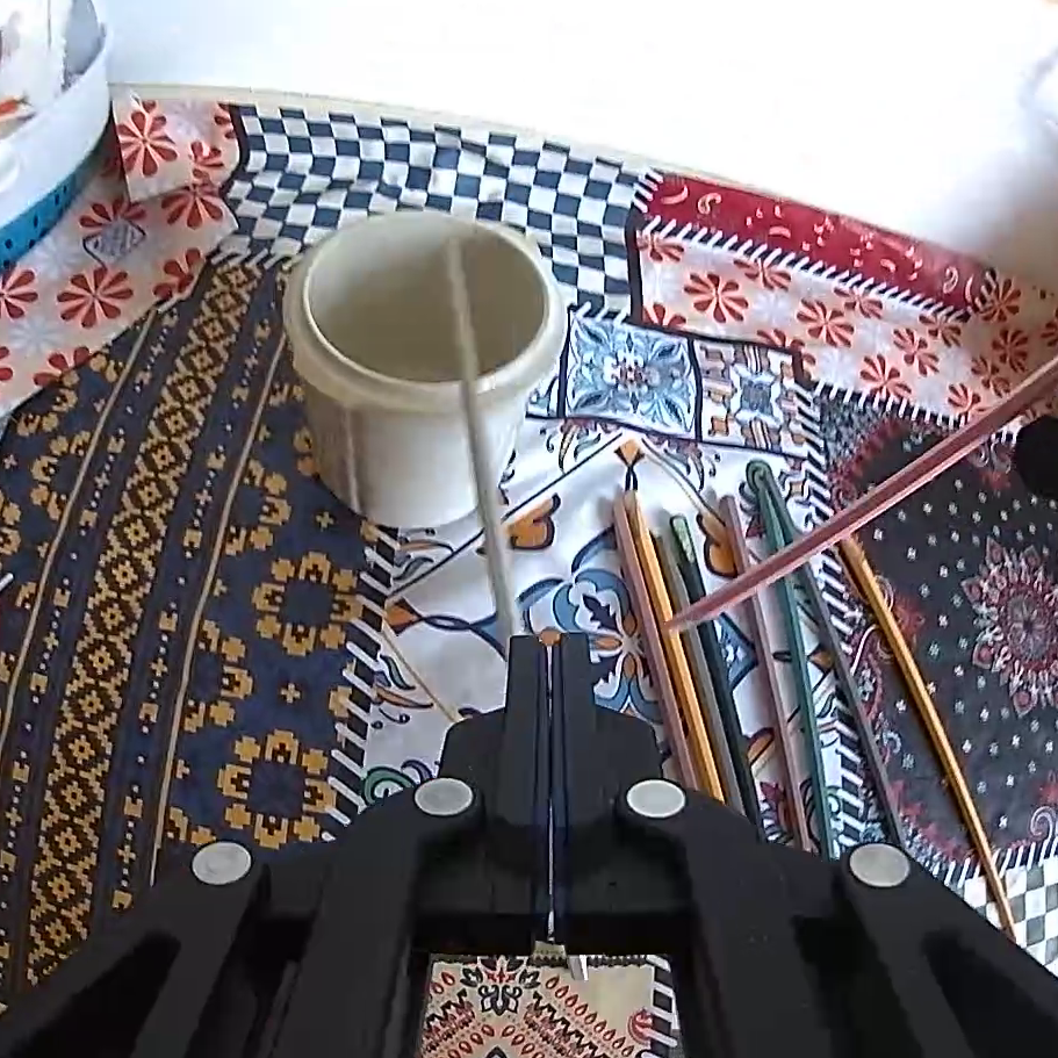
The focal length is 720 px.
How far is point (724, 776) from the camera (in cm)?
25.6
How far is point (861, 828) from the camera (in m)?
0.26
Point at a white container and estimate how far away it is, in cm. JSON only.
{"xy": [367, 302], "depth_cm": 24.1}
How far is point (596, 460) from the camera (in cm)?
32.4
